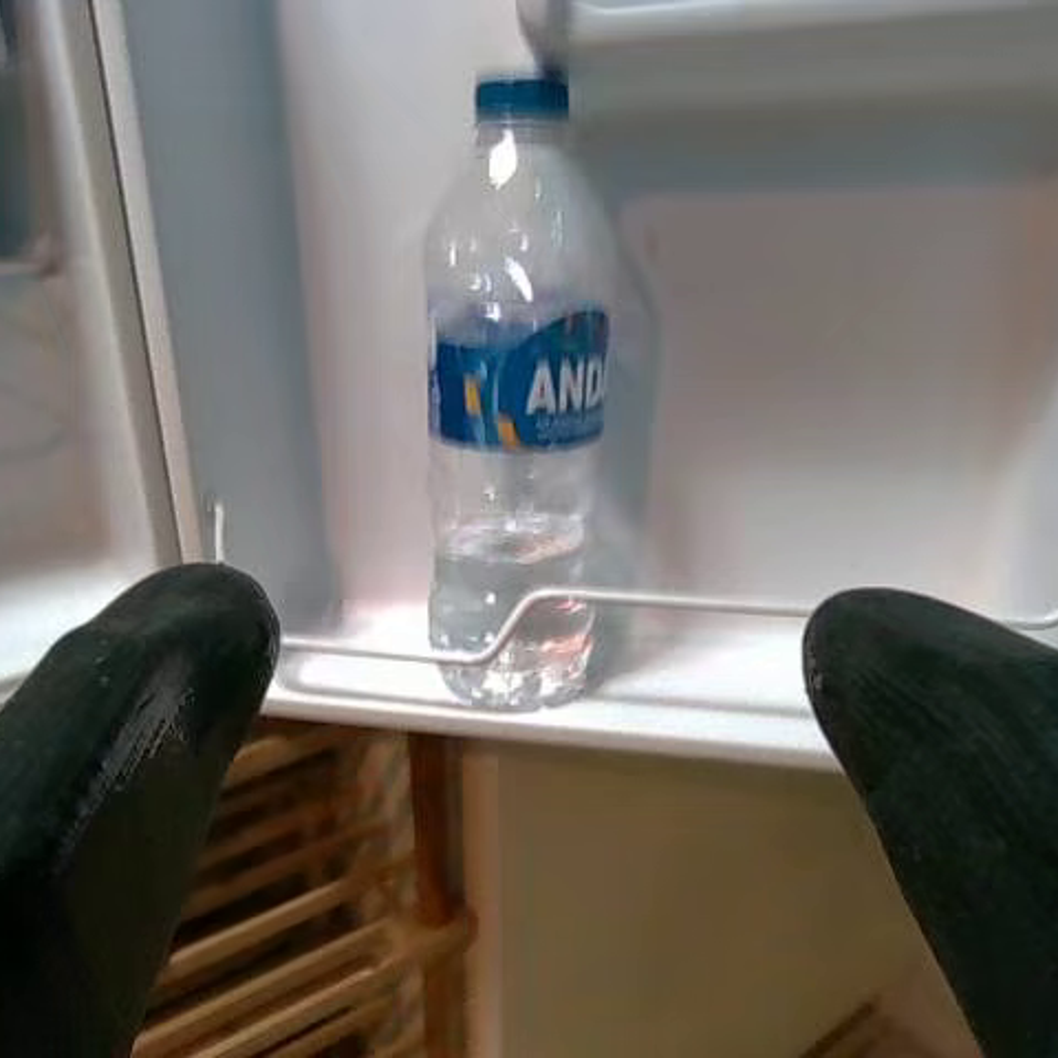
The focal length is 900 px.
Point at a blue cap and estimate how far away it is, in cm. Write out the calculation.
Pixel: (503, 98)
Opposite edges: (474, 99), (567, 96)
Size in the image = √((567 − 474)² + (99 − 96)²) = 93 px
Actual size ≈ 2.8 cm
Distance = focal length × actual size ÷ size in the image = 900 × 2.8 ÷ 93 = 27.1 cm
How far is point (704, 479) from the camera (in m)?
0.335
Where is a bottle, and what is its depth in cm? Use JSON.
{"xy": [519, 258], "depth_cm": 30.0}
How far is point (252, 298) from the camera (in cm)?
34.0
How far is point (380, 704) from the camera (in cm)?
34.2
